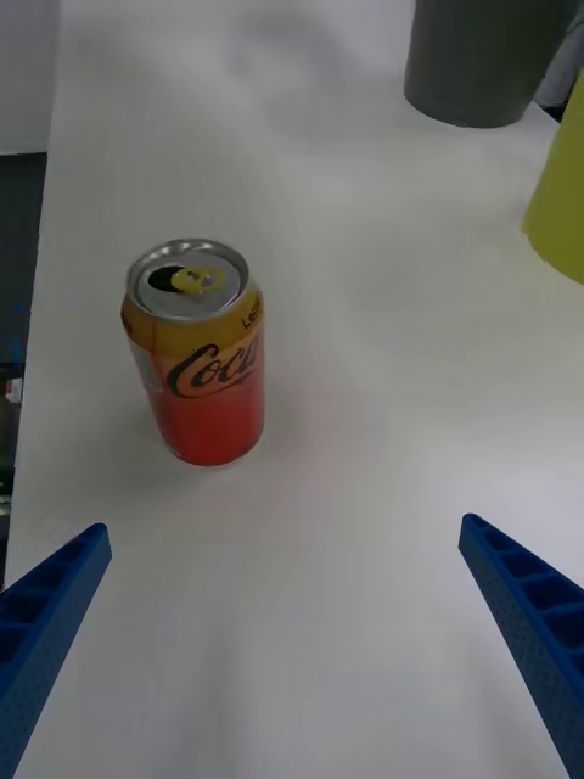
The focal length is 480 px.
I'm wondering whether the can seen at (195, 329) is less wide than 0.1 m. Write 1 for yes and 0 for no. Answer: 1
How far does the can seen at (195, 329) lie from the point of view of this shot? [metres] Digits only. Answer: 0.196
